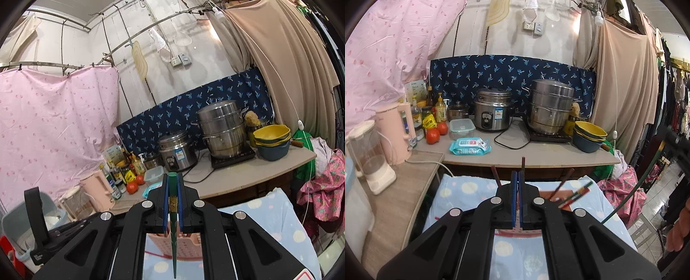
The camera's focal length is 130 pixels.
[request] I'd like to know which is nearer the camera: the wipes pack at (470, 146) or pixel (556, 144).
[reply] The wipes pack at (470, 146)
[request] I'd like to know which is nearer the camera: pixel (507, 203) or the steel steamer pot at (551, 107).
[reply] Pixel (507, 203)
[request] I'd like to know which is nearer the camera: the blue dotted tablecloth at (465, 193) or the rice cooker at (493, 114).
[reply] The blue dotted tablecloth
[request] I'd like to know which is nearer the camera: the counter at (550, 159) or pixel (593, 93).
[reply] The counter at (550, 159)
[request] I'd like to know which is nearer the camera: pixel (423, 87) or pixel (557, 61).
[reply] Pixel (423, 87)
